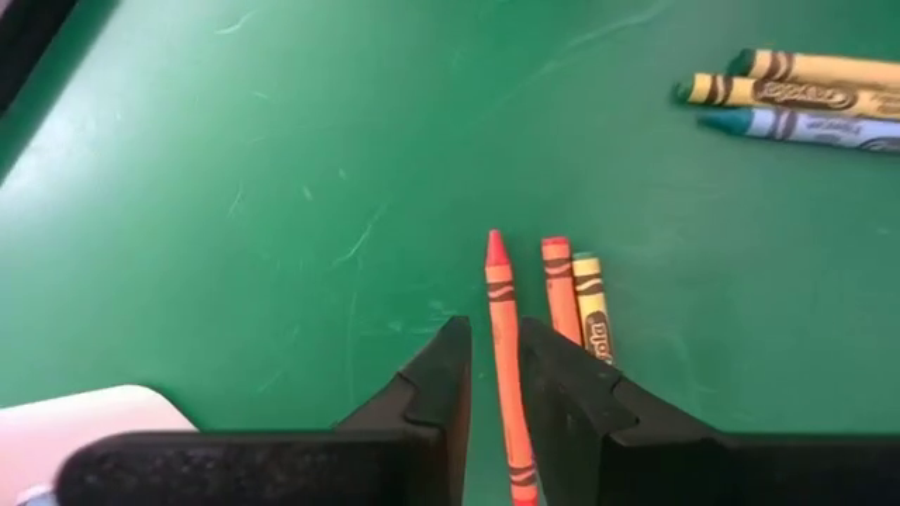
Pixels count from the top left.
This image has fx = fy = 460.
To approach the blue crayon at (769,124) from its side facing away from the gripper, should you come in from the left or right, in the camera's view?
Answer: right
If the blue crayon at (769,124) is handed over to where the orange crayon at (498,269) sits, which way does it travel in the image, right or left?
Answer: left
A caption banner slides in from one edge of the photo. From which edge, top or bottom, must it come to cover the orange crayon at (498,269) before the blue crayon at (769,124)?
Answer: bottom
